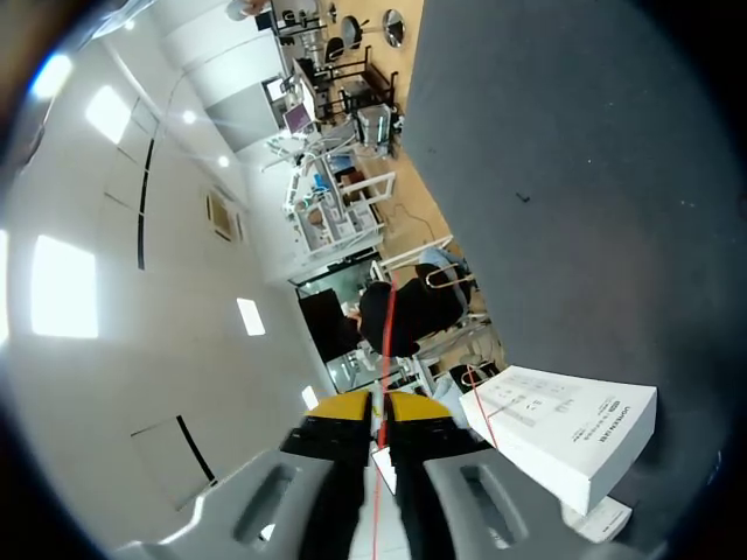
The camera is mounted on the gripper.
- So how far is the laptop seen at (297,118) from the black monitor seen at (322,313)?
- Somewhere around 176.7 centimetres.
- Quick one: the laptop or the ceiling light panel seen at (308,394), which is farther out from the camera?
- The ceiling light panel is the farther one.
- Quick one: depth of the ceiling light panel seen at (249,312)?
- That's 340.6 centimetres.
